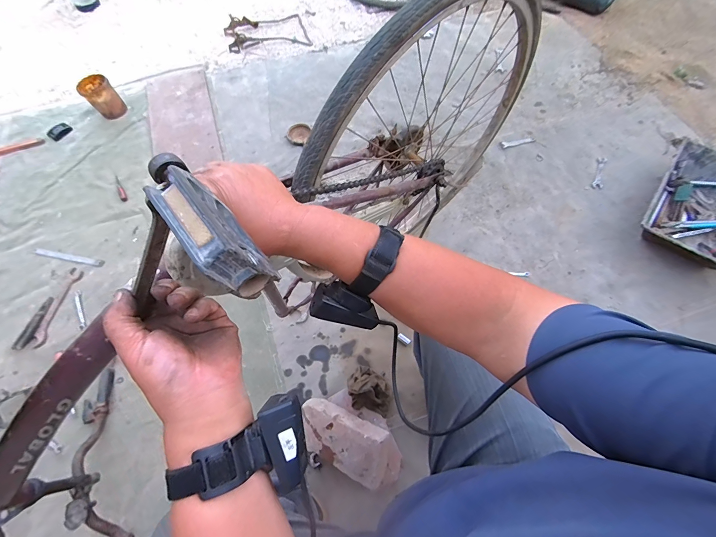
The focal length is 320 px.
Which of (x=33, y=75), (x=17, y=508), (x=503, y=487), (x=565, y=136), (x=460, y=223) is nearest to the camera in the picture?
(x=503, y=487)

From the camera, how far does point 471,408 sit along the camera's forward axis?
1.480ft

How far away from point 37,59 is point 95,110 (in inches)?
22.62

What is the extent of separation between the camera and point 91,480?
0.711 meters

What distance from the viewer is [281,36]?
5.246ft

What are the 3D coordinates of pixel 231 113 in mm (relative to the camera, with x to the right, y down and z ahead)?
(-536, -659, 1351)

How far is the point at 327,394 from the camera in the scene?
0.854 m

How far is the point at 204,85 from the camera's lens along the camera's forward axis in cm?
141.3

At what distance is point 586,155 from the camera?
1169mm

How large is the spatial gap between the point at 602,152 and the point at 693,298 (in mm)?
584

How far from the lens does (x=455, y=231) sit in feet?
3.576

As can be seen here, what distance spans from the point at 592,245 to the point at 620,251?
8.0 centimetres

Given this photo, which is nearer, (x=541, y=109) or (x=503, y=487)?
(x=503, y=487)

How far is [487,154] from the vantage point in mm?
1220

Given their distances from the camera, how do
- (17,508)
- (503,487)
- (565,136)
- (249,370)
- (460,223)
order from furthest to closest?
(565,136), (460,223), (249,370), (17,508), (503,487)

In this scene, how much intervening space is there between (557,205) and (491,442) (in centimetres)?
93.8

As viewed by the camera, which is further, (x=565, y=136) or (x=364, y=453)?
(x=565, y=136)

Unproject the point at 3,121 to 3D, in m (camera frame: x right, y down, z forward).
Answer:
(-1.477, -0.613, 1.325)

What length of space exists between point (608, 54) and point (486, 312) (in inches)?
73.96

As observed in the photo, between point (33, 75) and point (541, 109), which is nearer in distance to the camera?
point (541, 109)

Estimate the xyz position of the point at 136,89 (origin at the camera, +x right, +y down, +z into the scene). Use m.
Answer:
(-0.978, -0.787, 1.401)

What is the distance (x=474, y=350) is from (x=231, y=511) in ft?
0.774

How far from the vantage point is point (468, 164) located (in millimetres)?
905
